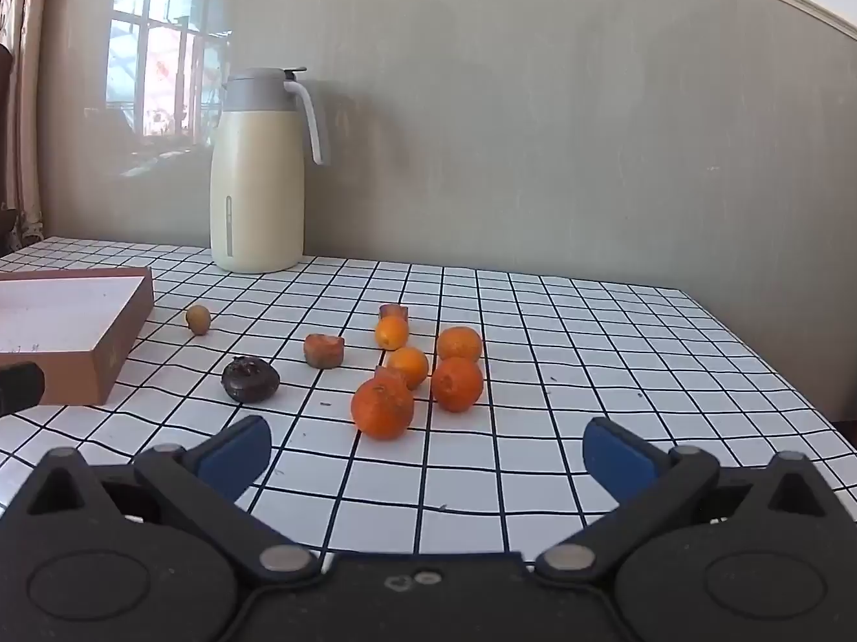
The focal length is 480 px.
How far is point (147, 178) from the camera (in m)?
0.728
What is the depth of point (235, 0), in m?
0.621
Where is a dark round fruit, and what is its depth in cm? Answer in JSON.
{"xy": [248, 379], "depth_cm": 34.2}
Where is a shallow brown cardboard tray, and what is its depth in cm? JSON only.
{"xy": [79, 376], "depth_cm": 29.5}
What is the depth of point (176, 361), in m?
0.392
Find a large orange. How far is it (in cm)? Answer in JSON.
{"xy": [456, 385], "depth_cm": 35.0}
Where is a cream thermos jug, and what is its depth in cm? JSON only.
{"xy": [259, 146], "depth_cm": 57.0}
